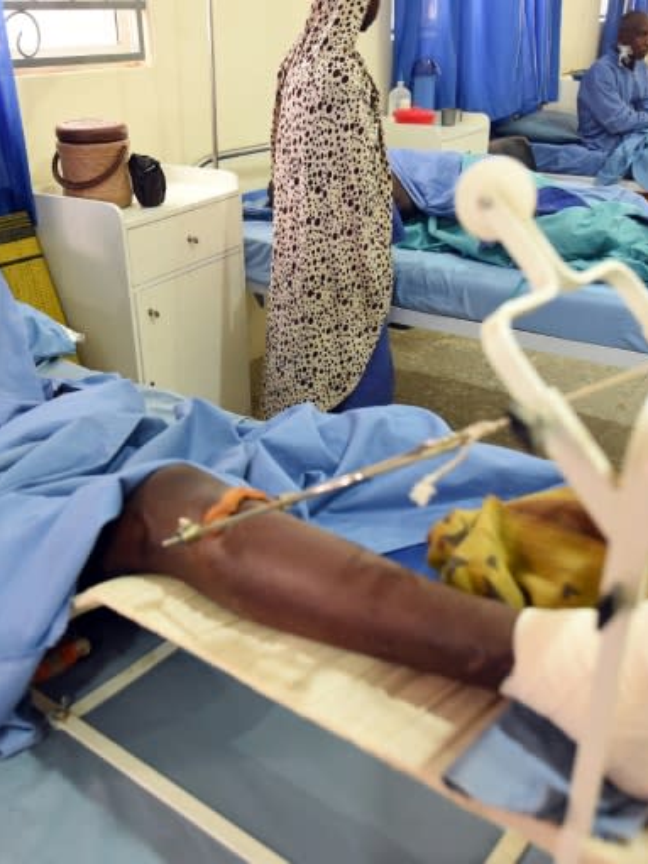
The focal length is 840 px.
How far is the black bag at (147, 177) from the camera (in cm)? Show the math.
Opposite edges: (142, 154), (152, 208)
Actual size: about 15.3 cm
Apparent size = sqrt((152 - 142)^2 + (208 - 154)^2) = 55 px
Depth = focal length * actual size / apparent size = 840 * 15.3 / 55 = 233.7 cm
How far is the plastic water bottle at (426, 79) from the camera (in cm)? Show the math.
Opposite edges: (425, 56), (423, 108)
Actual size: about 25.5 cm
Apparent size = sqrt((425 - 423)^2 + (108 - 56)^2) = 52 px
Depth = focal length * actual size / apparent size = 840 * 25.5 / 52 = 411.9 cm
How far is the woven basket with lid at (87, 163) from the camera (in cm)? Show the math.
Opposite edges: (96, 119), (96, 201)
Actual size: about 22.3 cm
Apparent size = 201 - 119 = 82 px
Depth = focal length * actual size / apparent size = 840 * 22.3 / 82 = 228.4 cm
